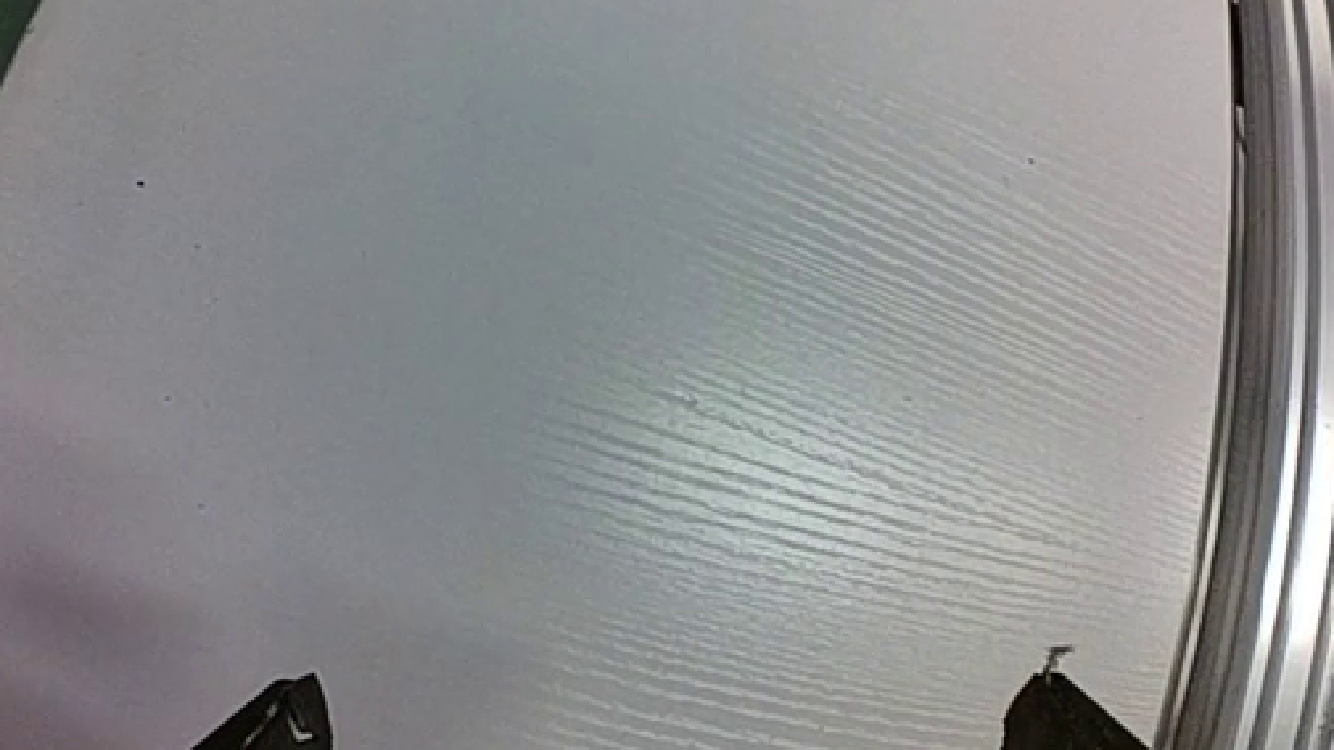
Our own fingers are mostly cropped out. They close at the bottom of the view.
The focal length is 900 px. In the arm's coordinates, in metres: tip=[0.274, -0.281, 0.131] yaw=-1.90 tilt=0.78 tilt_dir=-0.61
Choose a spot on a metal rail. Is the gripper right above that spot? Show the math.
Metal rail: at (1266, 709)
Where the gripper would land: (538, 636)
Offset right in the picture ≈ 0.252 m
Offset up in the picture ≈ -0.051 m
Picture right, in the arm's axes = (cos(yaw), sin(yaw)) = (cos(-1.90), sin(-1.90)) = (-0.323, -0.946)
Picture up, in the arm's axes = (-sin(yaw), cos(yaw)) = (0.946, -0.323)
Move = offset right × picture right + offset up × picture up = 0.252 × (-0.323, -0.946) + (-0.051) × (0.946, -0.323) = (-0.130, -0.222) m
Goal = tip + move = (0.274, -0.281) + (-0.130, -0.222) = (0.144, -0.503) m
Distance to move = √((-0.130)² + (-0.222)²) = 0.257 m
Lined up (within 0.02 m)? 0.257 ≥ 0.02, so no
